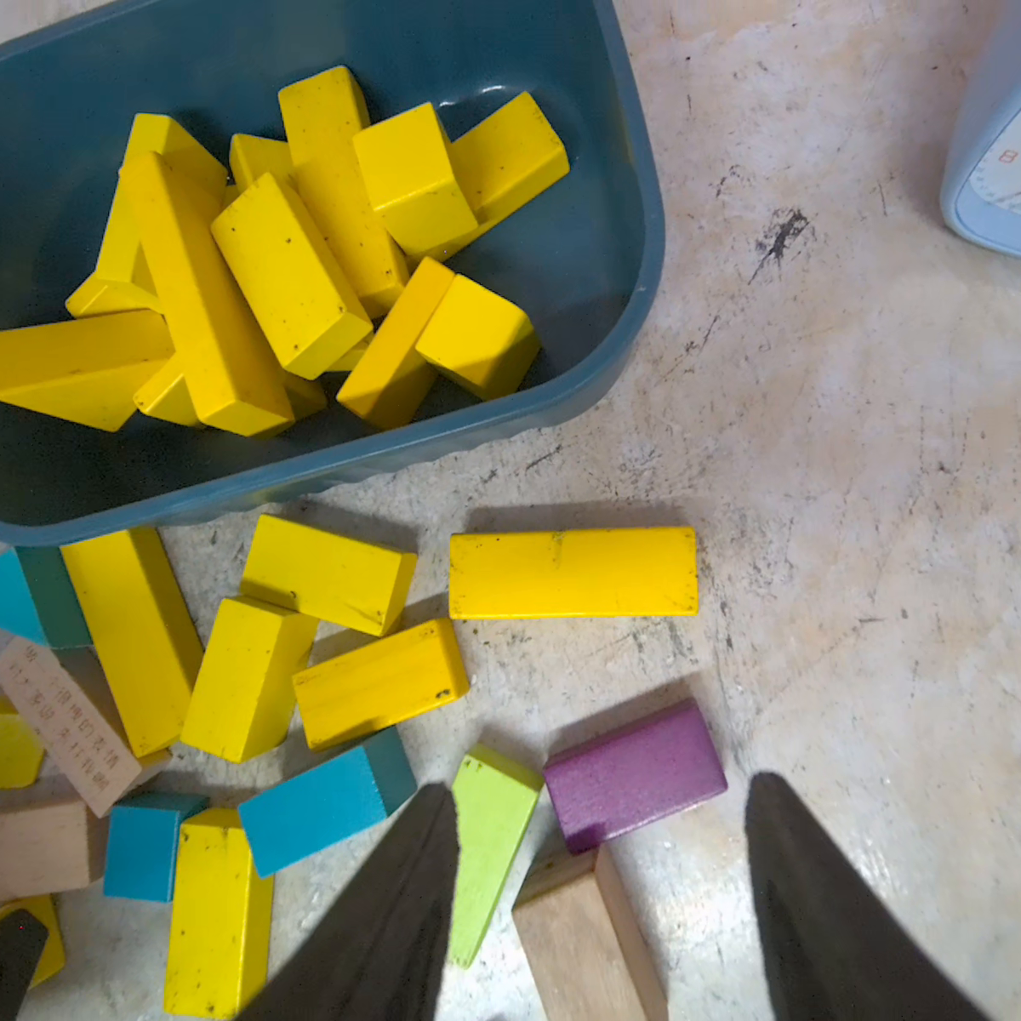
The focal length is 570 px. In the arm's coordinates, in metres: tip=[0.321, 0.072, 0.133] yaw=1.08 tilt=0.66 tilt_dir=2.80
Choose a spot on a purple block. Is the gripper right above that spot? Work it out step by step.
Purple block: at (637, 774)
Spot straight below the gripper: (633, 713)
Error right in the picture ~ 0.001 m
Error up in the picture ~ -0.017 m
Picture right, in the arm's axes = (cos(yaw), sin(yaw)) = (cos(1.08), sin(1.08)) = (0.471, 0.882)
Picture up, in the arm's axes = (-sin(yaw), cos(yaw)) = (-0.882, 0.471)
Move = error right * picture right + error up * picture up = 0.001 * (0.471, 0.882) + (-0.017) * (-0.882, 0.471) = (0.015, -0.007) m
Target = tip + move = (0.321, 0.072) + (0.015, -0.007) = (0.336, 0.065) m
Length of the move = sqrt(0.015**2 + (-0.007)**2) = 0.017 m
Lined up (within 0.02 m)? 0.017 < 0.02, so yes
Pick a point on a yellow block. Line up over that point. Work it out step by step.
Yellow block: at (609, 572)
Spot straight below the gripper: (633, 713)
Error right in the picture ~ -0.008 m
Error up in the picture ~ 0.047 m
Picture right, in the arm's axes = (cos(yaw), sin(yaw)) = (cos(1.08), sin(1.08)) = (0.471, 0.882)
Picture up, in the arm's axes = (-sin(yaw), cos(yaw)) = (-0.882, 0.471)
Move = error right * picture right + error up * picture up = -0.008 * (0.471, 0.882) + 0.047 * (-0.882, 0.471) = (-0.045, 0.015) m
Target = tip + move = (0.321, 0.072) + (-0.045, 0.015) = (0.276, 0.087) m
Length of the move = sqrt((-0.045)**2 + 0.015**2) = 0.047 m
Already lined up (within 0.02 m)? 0.047 >= 0.02, so no
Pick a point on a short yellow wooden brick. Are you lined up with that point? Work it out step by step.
Short yellow wooden brick: at (258, 650)
Spot straight below the gripper: (633, 713)
Error right in the picture ~ -0.134 m
Error up in the picture ~ 0.020 m
Picture right, in the arm's axes = (cos(yaw), sin(yaw)) = (cos(1.08), sin(1.08)) = (0.471, 0.882)
Picture up, in the arm's axes = (-sin(yaw), cos(yaw)) = (-0.882, 0.471)
Move = error right * picture right + error up * picture up = -0.134 * (0.471, 0.882) + 0.020 * (-0.882, 0.471) = (-0.081, -0.109) m
Target = tip + move = (0.321, 0.072) + (-0.081, -0.109) = (0.240, -0.037) m
Length of the move = sqrt((-0.081)**2 + (-0.109)**2) = 0.136 m
Lined up (within 0.02 m)? 0.136 >= 0.02, so no
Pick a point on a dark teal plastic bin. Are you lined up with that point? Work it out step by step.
Dark teal plastic bin: at (19, 143)
Spot straight below the gripper: (633, 713)
Error right in the picture ~ -0.223 m
Error up in the picture ~ 0.190 m
Picture right, in the arm's axes = (cos(yaw), sin(yaw)) = (cos(1.08), sin(1.08)) = (0.471, 0.882)
Picture up, in the arm's axes = (-sin(yaw), cos(yaw)) = (-0.882, 0.471)
Move = error right * picture right + error up * picture up = -0.223 * (0.471, 0.882) + 0.190 * (-0.882, 0.471) = (-0.273, -0.107) m
Target = tip + move = (0.321, 0.072) + (-0.273, -0.107) = (0.048, -0.035) m
Length of the move = sqrt((-0.273)**2 + (-0.107)**2) = 0.293 m
Lined up (within 0.02 m)? 0.293 >= 0.02, so no
